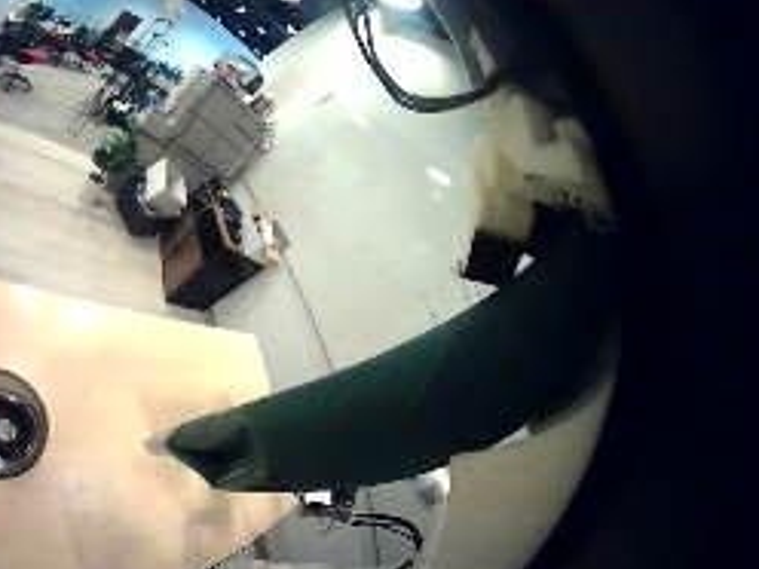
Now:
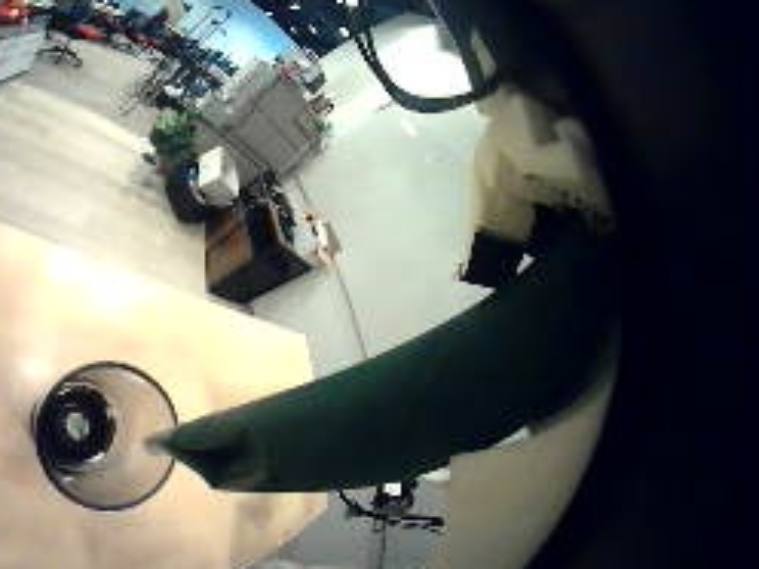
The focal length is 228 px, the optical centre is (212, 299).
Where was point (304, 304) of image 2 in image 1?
[258, 304]
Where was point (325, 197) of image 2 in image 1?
[272, 196]
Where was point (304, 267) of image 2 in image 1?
[255, 267]
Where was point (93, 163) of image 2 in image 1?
[43, 188]
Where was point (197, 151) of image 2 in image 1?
[143, 165]
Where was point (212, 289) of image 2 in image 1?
[170, 298]
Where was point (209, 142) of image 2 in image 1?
[153, 155]
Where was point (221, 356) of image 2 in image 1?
[153, 364]
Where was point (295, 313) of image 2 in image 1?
[250, 314]
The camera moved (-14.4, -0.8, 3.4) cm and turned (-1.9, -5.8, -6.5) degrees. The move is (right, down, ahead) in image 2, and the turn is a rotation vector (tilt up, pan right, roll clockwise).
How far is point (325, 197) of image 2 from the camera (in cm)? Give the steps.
In image 1: (272, 196)
Lens distortion: too large to triangulate
Estimated depth ~ 163.5 cm
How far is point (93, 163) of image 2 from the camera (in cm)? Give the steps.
In image 1: (43, 188)
Lens distortion: too large to triangulate
Estimated depth ~ 145.1 cm
